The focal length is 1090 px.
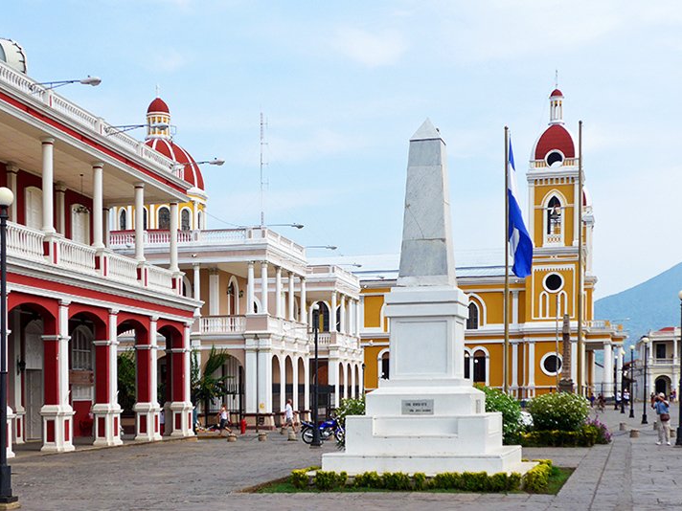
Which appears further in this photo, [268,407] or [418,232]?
[268,407]

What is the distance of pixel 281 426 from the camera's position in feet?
164

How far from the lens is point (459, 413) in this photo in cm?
1742

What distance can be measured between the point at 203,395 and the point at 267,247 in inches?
296

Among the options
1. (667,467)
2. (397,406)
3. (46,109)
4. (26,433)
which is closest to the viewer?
(397,406)

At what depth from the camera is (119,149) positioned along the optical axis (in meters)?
33.3

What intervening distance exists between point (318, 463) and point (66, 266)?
30.9 ft

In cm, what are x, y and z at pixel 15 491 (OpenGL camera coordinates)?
(-544, -395, -1823)

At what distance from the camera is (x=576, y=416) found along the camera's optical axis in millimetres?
30672

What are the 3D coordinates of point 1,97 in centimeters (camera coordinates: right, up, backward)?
(-810, 378, -2598)

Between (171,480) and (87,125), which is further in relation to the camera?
(87,125)

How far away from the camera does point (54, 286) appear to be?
92.3 feet

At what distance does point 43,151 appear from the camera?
93.5ft

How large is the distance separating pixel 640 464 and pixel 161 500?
11.8 meters

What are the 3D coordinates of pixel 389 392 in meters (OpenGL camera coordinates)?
(0.79, -2.24, -17.80)

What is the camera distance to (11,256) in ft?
84.2

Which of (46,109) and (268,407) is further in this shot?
(268,407)

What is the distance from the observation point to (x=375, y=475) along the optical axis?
16598 millimetres

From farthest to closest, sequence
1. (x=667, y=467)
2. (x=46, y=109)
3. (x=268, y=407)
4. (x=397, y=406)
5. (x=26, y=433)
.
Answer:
(x=268, y=407)
(x=26, y=433)
(x=46, y=109)
(x=667, y=467)
(x=397, y=406)

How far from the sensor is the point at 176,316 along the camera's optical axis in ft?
123

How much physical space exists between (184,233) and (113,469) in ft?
94.6

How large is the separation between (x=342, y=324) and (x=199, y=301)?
2602cm

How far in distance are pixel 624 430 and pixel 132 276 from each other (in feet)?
64.2
